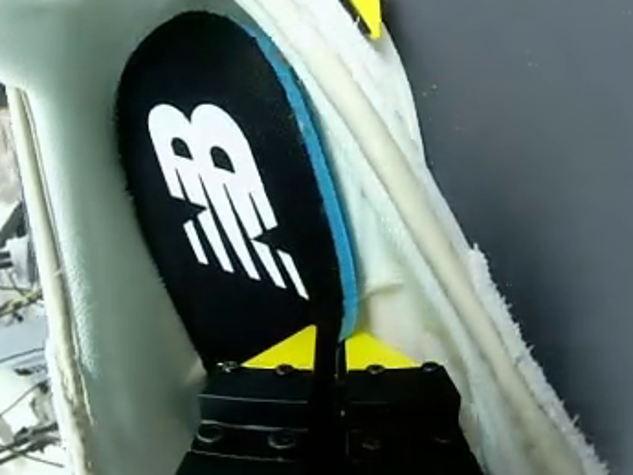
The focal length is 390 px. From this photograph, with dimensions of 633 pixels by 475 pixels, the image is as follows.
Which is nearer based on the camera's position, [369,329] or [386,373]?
[386,373]

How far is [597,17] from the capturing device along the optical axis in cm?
9.2

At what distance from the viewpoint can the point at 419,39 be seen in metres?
0.116

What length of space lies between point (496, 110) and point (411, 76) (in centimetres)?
3.1

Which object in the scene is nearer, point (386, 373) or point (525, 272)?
point (386, 373)

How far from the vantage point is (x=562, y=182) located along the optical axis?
0.106 meters

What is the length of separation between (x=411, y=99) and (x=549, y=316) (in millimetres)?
87

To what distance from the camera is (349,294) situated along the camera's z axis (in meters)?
0.116

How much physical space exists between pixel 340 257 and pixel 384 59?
6.4 cm

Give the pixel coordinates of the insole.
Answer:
[224, 189]

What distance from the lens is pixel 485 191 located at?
0.115 metres

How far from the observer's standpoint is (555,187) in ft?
0.352

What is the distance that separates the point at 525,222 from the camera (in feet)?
0.367

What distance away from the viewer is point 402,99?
0.382ft

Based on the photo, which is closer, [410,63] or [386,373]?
[386,373]

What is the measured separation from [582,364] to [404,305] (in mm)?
73

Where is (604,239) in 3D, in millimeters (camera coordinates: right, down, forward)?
(94, 4, 103)

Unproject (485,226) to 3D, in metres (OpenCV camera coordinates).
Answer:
(0.054, -0.003, 0.117)
